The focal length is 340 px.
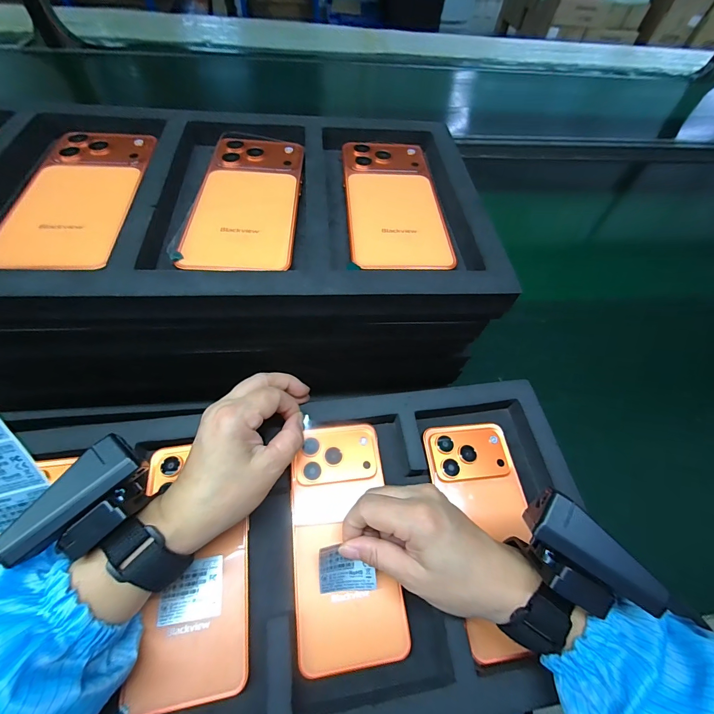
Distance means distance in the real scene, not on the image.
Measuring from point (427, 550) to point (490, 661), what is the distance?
0.322ft

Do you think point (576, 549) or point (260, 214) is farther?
point (260, 214)

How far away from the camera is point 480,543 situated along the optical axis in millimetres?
215

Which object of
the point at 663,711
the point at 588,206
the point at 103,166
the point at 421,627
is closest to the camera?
the point at 663,711

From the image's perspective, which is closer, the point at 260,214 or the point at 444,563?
the point at 444,563

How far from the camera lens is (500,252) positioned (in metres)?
0.229

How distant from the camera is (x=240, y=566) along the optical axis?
0.245 m

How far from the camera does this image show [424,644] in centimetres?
23.4

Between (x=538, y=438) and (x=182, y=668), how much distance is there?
31.0 cm

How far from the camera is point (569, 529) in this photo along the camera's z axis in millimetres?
194

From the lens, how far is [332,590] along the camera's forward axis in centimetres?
23.8

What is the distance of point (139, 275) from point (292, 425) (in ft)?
0.451

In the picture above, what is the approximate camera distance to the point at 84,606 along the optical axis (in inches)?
6.91

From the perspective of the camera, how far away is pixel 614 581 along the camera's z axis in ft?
0.603

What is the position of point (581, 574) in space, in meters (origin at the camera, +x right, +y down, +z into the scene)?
(0.126, 0.122, 0.189)

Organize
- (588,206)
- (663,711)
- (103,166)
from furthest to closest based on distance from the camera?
1. (588,206)
2. (103,166)
3. (663,711)

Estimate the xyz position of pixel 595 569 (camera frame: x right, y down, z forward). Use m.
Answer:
(0.132, 0.118, 0.187)

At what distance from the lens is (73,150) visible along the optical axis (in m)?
0.272

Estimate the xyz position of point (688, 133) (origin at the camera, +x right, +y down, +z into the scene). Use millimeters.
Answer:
(1754, -1180, 1785)

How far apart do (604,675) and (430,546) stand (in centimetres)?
10.5

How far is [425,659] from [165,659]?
170mm

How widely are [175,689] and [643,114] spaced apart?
2215 millimetres

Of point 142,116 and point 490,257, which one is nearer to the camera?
point 490,257
